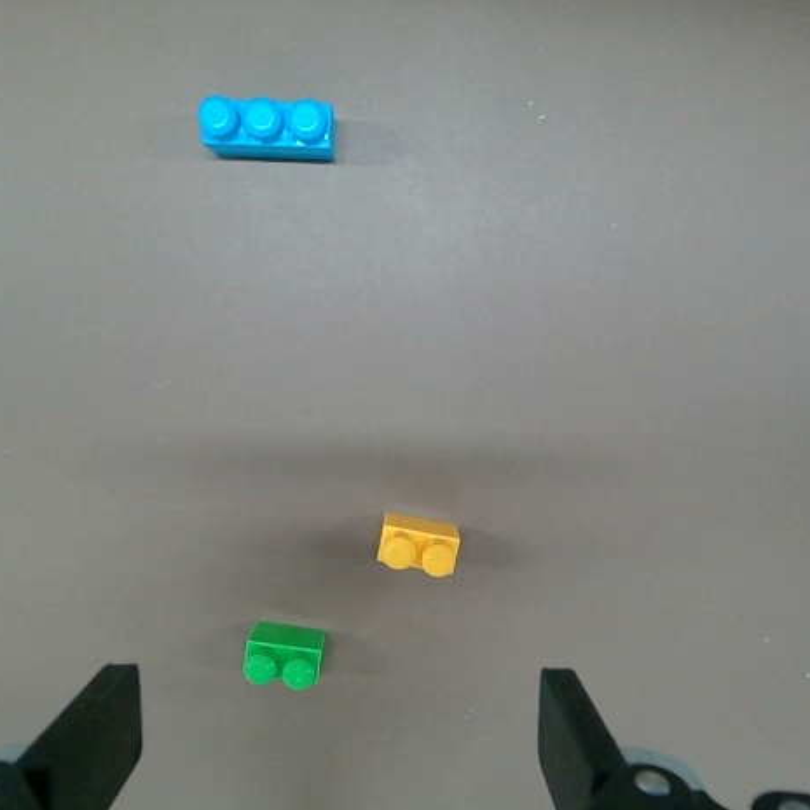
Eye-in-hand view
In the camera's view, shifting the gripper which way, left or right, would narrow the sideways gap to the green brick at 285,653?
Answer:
left
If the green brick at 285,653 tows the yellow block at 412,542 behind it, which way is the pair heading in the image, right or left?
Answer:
left
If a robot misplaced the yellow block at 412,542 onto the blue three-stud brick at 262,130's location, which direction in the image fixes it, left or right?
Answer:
right
